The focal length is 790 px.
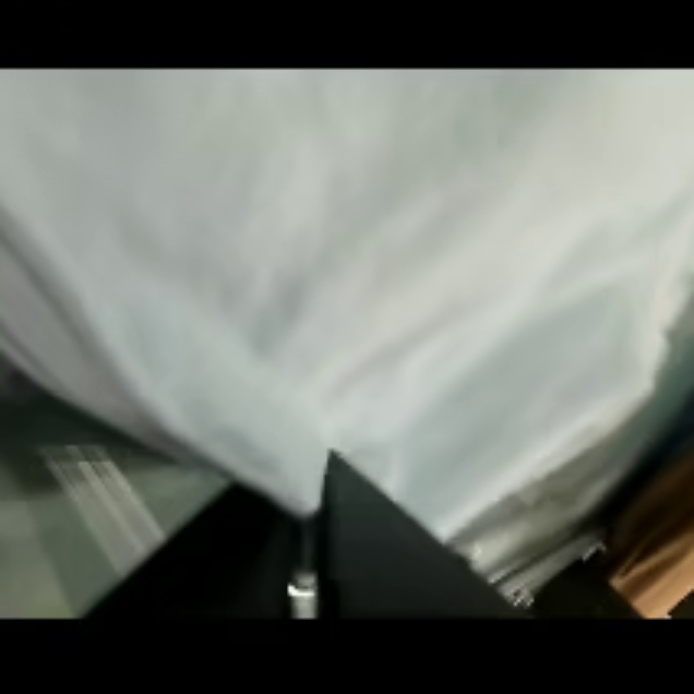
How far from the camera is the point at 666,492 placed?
1.819 ft

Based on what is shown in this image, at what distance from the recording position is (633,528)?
57.8cm

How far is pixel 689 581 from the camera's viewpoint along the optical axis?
0.569m

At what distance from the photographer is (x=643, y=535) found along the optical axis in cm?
57.4

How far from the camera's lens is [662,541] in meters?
0.565

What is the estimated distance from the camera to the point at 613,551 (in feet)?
1.949

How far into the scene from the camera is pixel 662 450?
0.554 metres

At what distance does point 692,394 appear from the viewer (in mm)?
503
